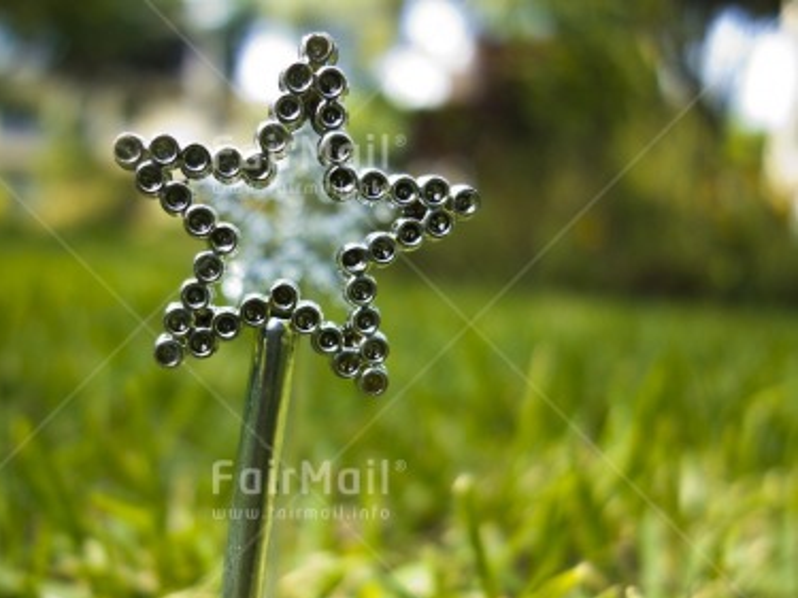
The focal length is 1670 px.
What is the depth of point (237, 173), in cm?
33.9
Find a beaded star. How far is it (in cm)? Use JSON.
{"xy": [337, 184], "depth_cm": 34.3}
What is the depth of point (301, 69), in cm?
33.5
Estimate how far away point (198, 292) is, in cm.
34.0
